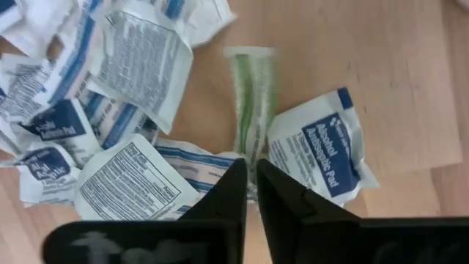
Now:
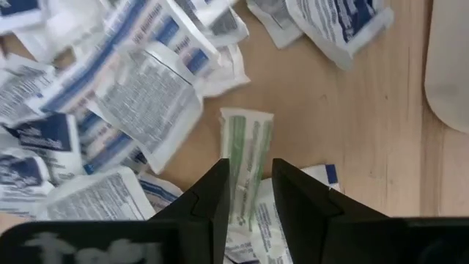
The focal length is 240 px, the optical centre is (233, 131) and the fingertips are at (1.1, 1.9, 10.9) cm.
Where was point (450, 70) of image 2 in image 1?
out of view
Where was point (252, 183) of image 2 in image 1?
[264, 123]
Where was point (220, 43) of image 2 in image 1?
out of view
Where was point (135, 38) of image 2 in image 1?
[110, 1]
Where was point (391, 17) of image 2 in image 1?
out of view
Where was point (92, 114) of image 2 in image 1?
[95, 94]
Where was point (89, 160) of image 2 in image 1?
[104, 139]
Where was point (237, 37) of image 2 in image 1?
out of view
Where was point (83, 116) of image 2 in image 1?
[87, 98]
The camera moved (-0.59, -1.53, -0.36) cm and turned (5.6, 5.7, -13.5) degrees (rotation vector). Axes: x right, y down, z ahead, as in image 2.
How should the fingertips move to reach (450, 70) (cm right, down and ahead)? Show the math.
Match in image 1: out of view, so can't triangulate
Depth ≈ 10.0 cm
Right of the camera ≈ 9.2 cm
Down from the camera ≈ -2.6 cm
Offset = (right, down, depth) - fingertips = (9.2, -2.6, 10.0) - (1.1, 1.9, 10.9) = (8.1, -4.5, -0.9) cm
Between the fingers? no
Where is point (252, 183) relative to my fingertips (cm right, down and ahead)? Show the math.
Match in image 1: (264, 123)
Lens distortion: small
With the camera's turn undone = (264, 123) rotated by (-5.6, -5.7, 13.5) degrees = (238, 151)
Parallax in y = 151 - 183 = -32 px
Pixels from centre = 151 - 131 = 20 px
Depth = (focal length × move down - pixels from centre × move ahead) / parallax = (240 × (-1.53) - 20 × (-0.36)) / (-32) = (-367.2 - (-7.2)) / (-32) = -360 / (-32) = 11.2 cm
Right of the camera = (x - centre x) × depth / focal length = (252 - 233) × 11.2 / 240 = 0.9 cm
Down from the camera = (y - centre y) × depth / focal length = (183 - 131) × 11.2 / 240 = 2.4 cm
Offset = (right, down, depth) - fingertips = (0.9, 2.4, 11.2) - (1.1, 1.9, 10.9) = (-0.2, 0.5, 0.3) cm
Between the fingers? yes
